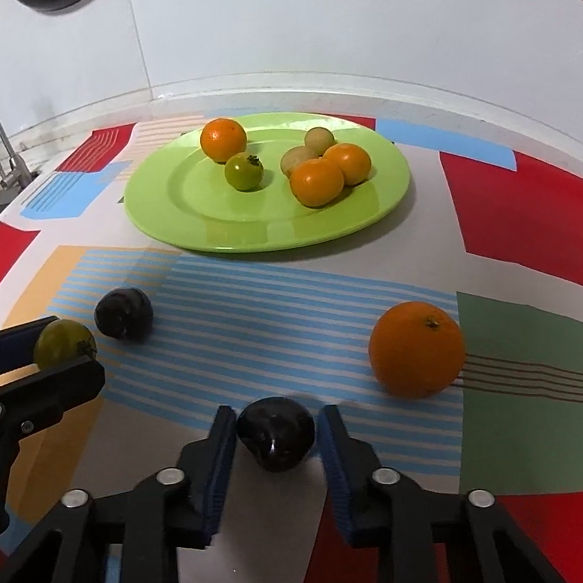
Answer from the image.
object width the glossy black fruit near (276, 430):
2.5 centimetres
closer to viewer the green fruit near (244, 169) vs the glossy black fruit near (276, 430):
The glossy black fruit
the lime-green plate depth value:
22.4 centimetres
